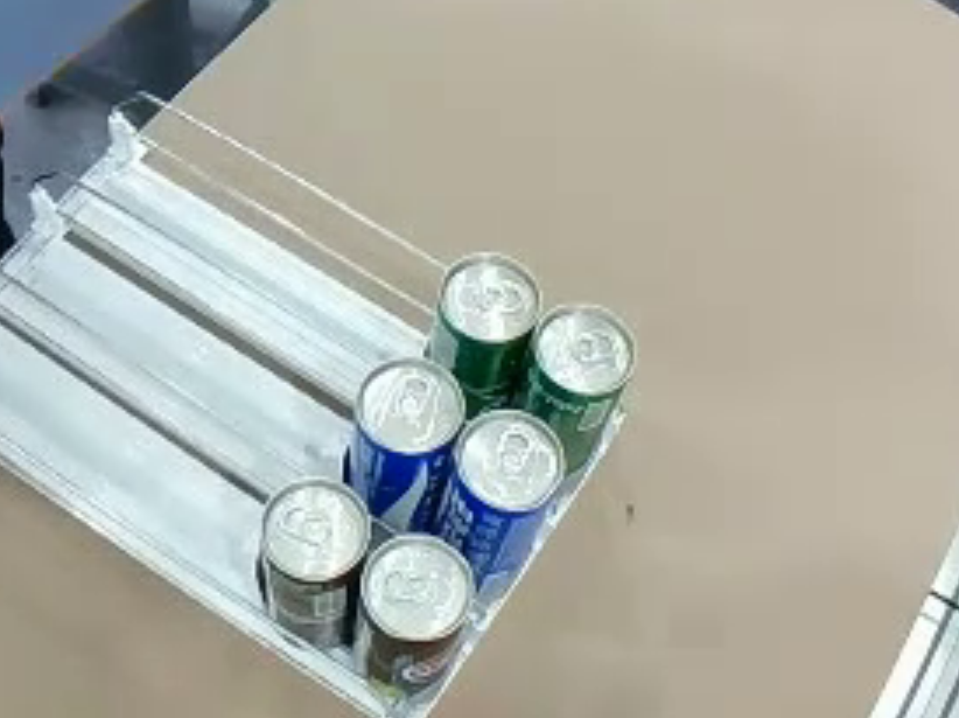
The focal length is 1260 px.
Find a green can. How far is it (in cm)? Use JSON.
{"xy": [586, 351], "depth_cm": 60.9}
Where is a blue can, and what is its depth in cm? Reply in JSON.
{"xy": [509, 464], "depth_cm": 58.2}
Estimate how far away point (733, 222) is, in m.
0.83
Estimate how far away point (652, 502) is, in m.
0.74
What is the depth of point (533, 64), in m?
0.87
